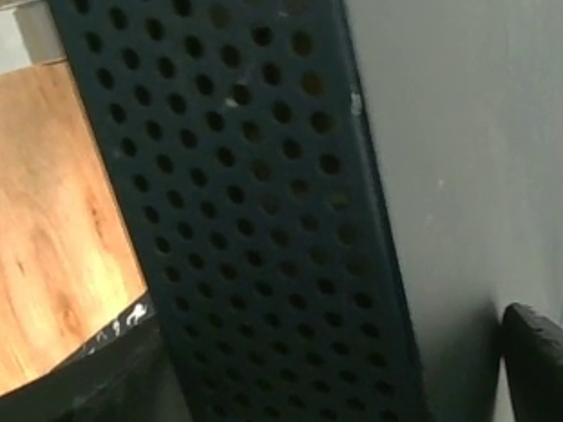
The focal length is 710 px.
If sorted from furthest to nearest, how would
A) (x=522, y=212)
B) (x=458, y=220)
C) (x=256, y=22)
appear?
1. (x=522, y=212)
2. (x=458, y=220)
3. (x=256, y=22)

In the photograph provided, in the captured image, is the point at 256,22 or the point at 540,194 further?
the point at 540,194

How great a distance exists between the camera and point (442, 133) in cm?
11.4

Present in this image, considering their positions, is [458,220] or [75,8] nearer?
[75,8]

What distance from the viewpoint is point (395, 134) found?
0.305 feet

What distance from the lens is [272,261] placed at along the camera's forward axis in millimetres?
97

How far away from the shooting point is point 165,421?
0.117 metres

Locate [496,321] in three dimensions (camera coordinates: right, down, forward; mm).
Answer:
(44, 23, 140)

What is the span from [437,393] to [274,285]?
0.029 metres

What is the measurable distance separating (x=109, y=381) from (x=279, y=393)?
0.081 feet

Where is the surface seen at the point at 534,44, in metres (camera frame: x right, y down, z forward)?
(0.082, -0.054, 0.221)

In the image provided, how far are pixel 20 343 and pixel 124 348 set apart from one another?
333 mm

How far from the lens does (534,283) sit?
0.190 m

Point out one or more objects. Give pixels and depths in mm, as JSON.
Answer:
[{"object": "perforated side wall", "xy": [272, 239], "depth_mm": 96}]

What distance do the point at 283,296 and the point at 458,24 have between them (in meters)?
0.064

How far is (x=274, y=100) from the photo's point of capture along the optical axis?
0.287 ft

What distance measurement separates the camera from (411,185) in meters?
0.098

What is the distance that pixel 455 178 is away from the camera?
0.120 metres
